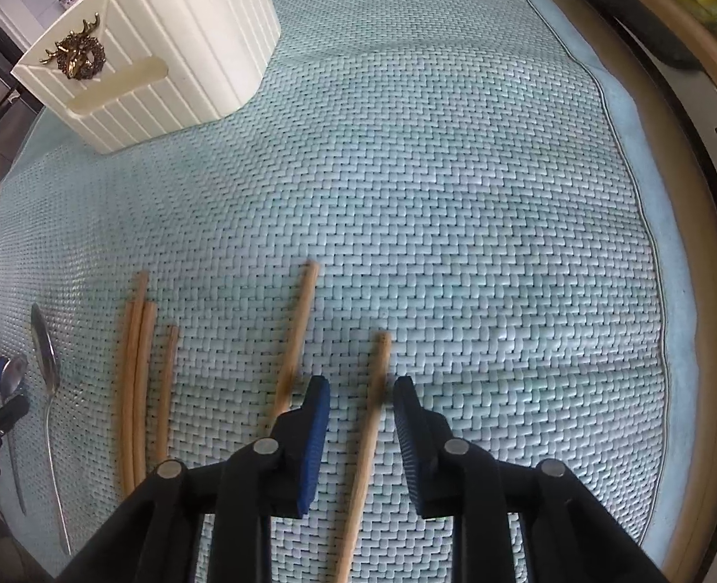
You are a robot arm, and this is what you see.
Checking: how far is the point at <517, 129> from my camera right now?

Approximately 154 mm.

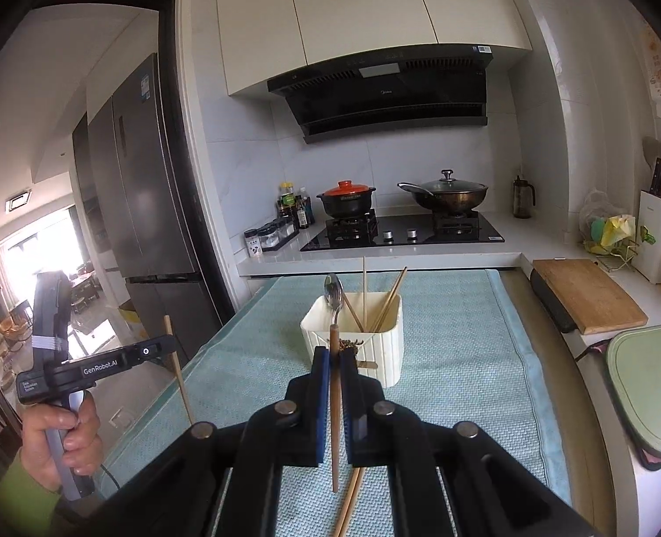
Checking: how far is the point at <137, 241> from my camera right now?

Approximately 1158 mm.

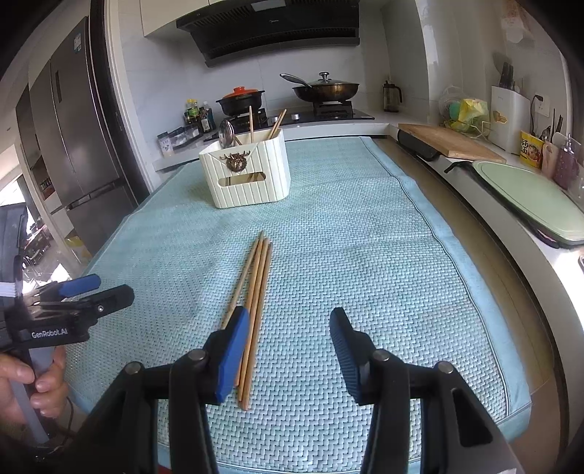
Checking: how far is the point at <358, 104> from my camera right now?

Approximately 1099 mm.

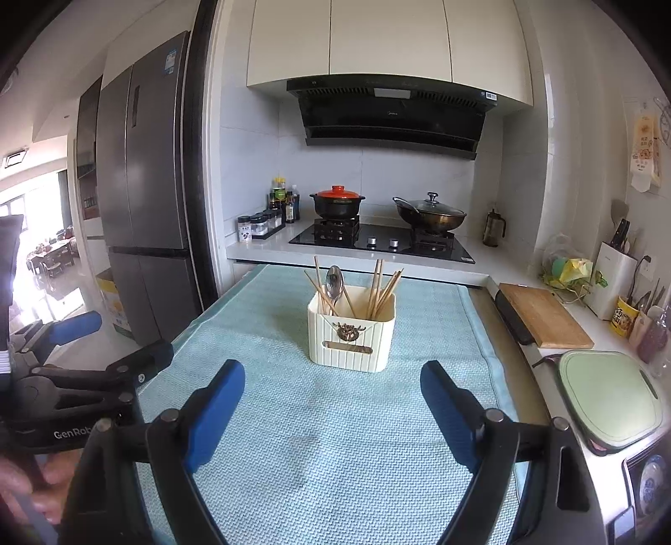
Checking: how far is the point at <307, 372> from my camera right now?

Approximately 502 mm.

